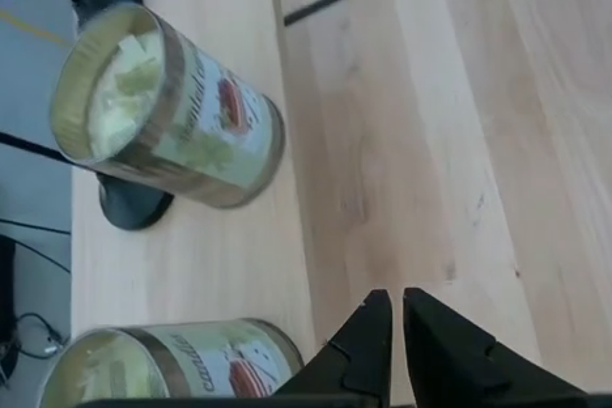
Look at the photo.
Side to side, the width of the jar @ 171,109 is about 66 millimetres.
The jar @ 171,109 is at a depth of 172 millimetres.
